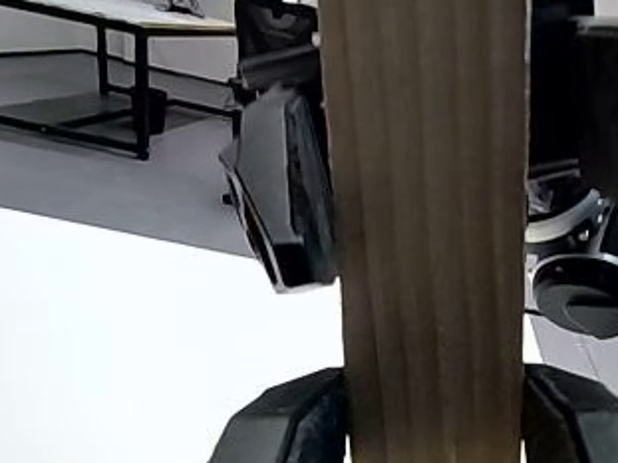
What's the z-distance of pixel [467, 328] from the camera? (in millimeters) about 89 mm
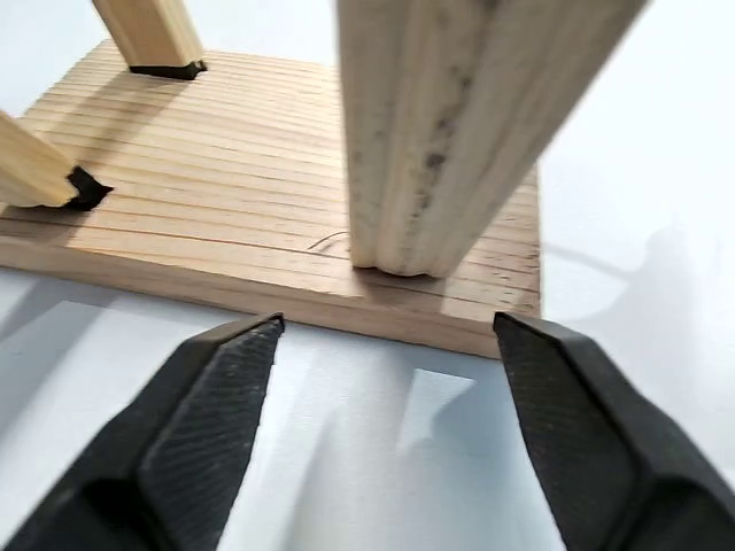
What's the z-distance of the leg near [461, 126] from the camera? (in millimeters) about 68 mm
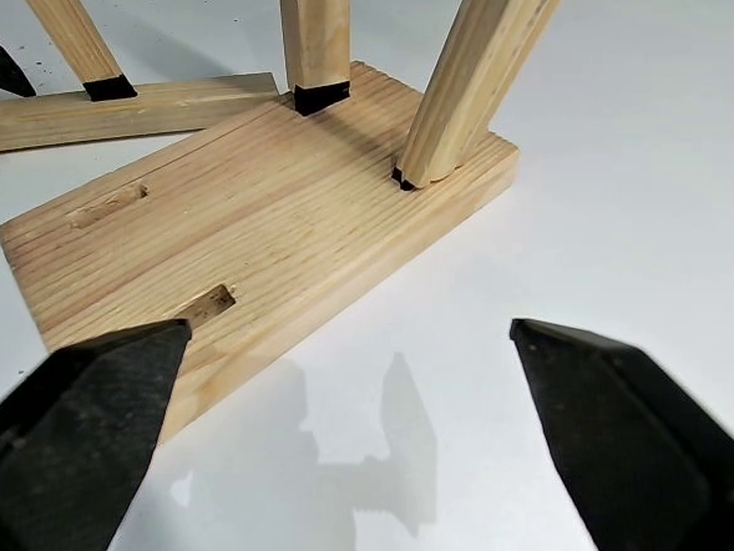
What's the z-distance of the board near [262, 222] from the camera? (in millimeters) about 176 mm
